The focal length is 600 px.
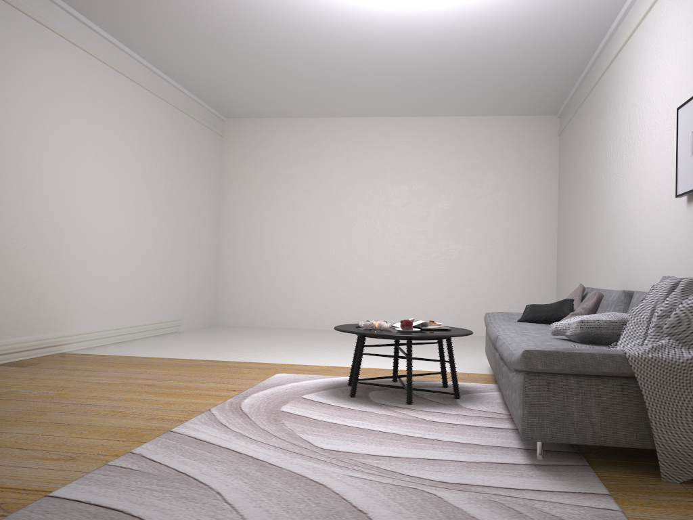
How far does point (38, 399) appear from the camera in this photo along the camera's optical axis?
3.56 meters

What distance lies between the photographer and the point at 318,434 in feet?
9.58

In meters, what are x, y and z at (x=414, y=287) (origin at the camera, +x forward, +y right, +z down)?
(8.86, 0.65, 0.40)

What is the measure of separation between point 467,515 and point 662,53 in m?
3.77

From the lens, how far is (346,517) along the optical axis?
6.29ft

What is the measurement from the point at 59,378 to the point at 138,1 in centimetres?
335

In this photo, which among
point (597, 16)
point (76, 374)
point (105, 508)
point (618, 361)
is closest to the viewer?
point (105, 508)

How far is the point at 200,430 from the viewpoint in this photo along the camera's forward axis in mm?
2920

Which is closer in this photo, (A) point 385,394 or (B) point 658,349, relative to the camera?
(B) point 658,349

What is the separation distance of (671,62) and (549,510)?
11.2ft

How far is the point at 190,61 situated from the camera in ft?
22.6

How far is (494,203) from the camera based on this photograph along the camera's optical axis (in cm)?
874

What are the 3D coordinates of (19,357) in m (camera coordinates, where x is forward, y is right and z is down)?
(5.04, -2.95, 0.81)

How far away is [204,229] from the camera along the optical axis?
28.6ft

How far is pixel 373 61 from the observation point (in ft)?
22.0

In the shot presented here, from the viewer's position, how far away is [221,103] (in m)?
8.56

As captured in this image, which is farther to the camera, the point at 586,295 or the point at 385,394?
the point at 586,295

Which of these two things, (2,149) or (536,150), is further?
(536,150)

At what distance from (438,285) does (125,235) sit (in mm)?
4339

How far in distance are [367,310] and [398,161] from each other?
227 cm

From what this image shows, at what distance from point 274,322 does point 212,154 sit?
270cm

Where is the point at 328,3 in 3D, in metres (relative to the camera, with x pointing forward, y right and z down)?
(5.31, -0.37, -2.28)

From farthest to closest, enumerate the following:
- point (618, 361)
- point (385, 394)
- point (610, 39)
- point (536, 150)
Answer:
point (536, 150), point (610, 39), point (385, 394), point (618, 361)
